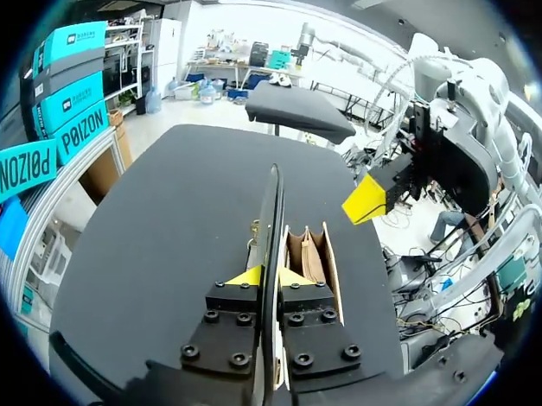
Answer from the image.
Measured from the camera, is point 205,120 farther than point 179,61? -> no
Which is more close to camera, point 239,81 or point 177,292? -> point 177,292
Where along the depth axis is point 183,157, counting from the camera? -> ~475 mm
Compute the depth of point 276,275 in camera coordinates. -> ~100 mm
